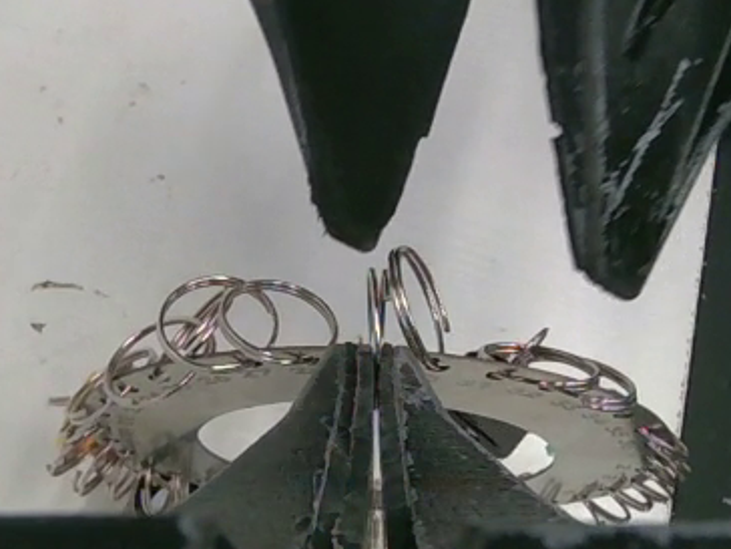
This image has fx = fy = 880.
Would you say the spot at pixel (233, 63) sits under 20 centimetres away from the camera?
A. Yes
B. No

B.

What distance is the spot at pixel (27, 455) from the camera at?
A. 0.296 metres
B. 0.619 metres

A.

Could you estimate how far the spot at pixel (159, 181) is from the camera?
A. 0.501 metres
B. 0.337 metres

B.

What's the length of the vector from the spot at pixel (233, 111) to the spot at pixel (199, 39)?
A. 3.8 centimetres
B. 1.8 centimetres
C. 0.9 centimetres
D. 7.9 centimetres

A.

